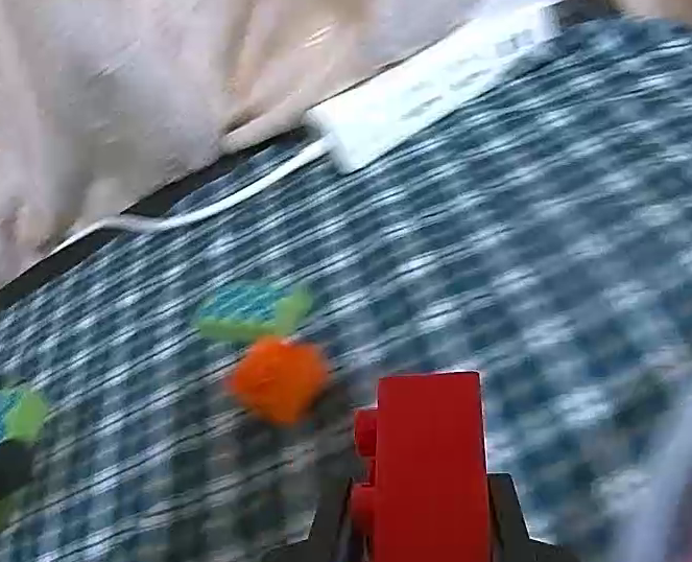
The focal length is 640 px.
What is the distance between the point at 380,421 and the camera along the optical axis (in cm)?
11.1

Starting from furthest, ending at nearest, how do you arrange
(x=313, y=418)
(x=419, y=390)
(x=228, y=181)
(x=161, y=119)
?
1. (x=228, y=181)
2. (x=161, y=119)
3. (x=313, y=418)
4. (x=419, y=390)

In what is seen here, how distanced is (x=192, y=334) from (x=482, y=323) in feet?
0.578

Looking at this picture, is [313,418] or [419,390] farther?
[313,418]

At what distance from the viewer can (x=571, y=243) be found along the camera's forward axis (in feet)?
0.942

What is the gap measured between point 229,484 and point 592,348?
0.540 feet

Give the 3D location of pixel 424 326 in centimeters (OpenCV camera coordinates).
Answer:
(3.5, 2.0, 28.9)

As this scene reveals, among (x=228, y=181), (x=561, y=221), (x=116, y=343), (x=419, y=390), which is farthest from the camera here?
(x=228, y=181)

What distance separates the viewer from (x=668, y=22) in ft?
1.297

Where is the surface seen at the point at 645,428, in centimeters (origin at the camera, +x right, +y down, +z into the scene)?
(10.4, 5.1, 20.3)

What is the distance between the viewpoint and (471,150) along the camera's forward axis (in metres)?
0.386

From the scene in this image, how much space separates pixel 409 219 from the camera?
1.167 feet

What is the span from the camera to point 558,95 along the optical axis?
0.394 meters

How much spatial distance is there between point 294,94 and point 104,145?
0.512ft

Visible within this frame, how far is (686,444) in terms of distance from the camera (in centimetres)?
16.1

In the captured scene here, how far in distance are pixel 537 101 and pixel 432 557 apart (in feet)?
1.191

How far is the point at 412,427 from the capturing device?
4.31 inches

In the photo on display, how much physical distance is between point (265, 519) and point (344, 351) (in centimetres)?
8.9

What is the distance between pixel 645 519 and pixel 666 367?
8.3cm

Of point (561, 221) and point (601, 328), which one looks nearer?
point (601, 328)

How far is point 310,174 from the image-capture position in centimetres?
45.0

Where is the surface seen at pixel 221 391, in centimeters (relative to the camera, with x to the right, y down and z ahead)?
(-6.3, 5.5, 31.9)

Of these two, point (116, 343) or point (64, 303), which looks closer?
point (116, 343)
